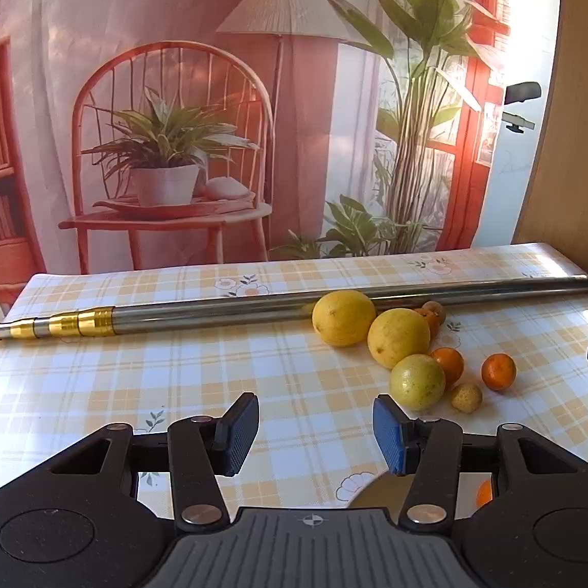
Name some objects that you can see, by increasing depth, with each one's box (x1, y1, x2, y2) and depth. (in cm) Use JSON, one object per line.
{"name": "beige round plate", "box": [348, 472, 490, 523], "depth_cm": 23.3}
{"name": "yellow round fruit", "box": [390, 354, 445, 411], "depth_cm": 29.4}
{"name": "yellow round fruit", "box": [451, 383, 483, 413], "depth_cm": 30.5}
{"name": "small orange fruit", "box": [481, 353, 516, 391], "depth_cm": 32.5}
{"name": "small orange fruit", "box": [431, 347, 464, 388], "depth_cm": 32.8}
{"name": "yellow round fruit", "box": [367, 308, 431, 369], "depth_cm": 32.9}
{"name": "yellow round fruit", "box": [312, 290, 376, 346], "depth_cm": 35.0}
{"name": "small orange fruit", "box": [414, 308, 440, 340], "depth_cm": 38.3}

